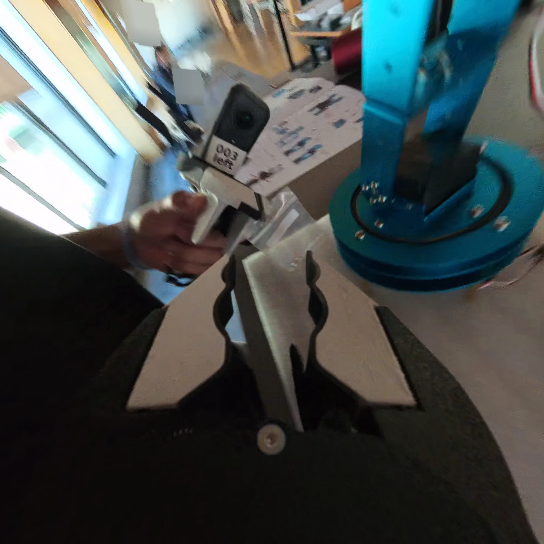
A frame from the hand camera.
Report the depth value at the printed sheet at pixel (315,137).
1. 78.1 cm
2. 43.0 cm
2. 43.0 cm
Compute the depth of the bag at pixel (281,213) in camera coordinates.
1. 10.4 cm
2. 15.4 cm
2. 15.4 cm
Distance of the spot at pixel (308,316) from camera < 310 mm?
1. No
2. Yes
2. Yes
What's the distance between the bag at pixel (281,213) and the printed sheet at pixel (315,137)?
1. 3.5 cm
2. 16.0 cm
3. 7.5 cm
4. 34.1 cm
4. 34.1 cm
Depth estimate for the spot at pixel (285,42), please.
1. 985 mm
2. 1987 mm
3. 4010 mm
3. 4010 mm
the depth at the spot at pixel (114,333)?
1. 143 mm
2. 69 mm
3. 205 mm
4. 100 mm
3. 205 mm
